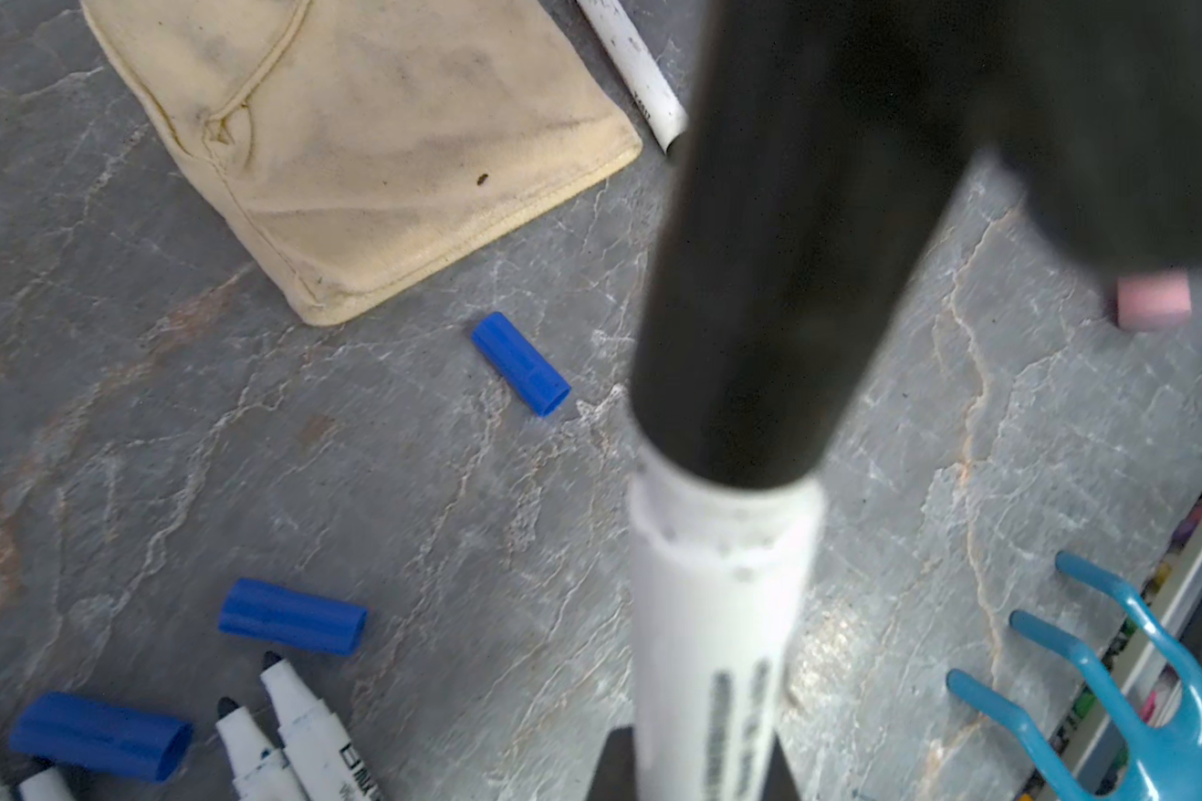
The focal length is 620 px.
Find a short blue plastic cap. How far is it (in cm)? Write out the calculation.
Pixel: (266, 611)
Endpoints: (224, 602), (360, 636)
Size in pixels = √((360 − 224)² + (636 − 602)²) = 140 px
Real size ≈ 3.6 cm
Depth = focal length × real size ÷ size in pixels = 620 × 3.6 ÷ 140 = 15.9 cm
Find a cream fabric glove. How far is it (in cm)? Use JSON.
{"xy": [364, 87], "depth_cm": 21.3}
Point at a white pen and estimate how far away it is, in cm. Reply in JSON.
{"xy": [333, 774], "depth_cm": 16.2}
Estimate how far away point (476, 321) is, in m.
0.210
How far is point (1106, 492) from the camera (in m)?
0.258
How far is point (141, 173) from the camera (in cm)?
19.5
